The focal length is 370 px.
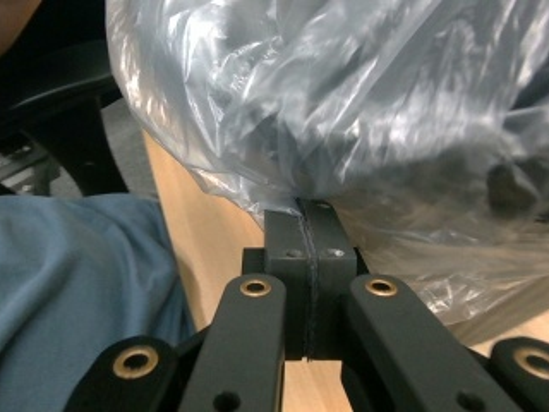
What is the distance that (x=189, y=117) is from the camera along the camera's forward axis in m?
0.121

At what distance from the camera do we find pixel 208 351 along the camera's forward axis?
5.6cm

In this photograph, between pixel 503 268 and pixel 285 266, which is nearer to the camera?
pixel 285 266

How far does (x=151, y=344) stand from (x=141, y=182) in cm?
142.5

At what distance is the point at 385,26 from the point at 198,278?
31.4 centimetres

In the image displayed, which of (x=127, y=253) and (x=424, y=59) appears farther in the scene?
(x=127, y=253)

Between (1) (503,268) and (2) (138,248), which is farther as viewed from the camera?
(2) (138,248)

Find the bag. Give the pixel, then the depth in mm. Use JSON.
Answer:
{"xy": [381, 103], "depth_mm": 90}

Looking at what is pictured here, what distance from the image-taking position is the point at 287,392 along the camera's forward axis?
11.60 inches

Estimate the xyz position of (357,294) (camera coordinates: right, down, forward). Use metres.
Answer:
(0.016, 0.017, 0.072)

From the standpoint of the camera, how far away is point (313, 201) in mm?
113

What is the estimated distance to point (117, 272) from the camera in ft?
1.089

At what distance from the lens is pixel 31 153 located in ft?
4.909

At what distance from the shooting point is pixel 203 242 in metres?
0.383

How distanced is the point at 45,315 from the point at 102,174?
1.071ft

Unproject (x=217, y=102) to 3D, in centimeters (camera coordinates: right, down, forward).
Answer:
(-1.7, -3.0, 10.8)

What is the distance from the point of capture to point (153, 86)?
0.446 feet

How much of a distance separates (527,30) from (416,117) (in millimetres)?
28
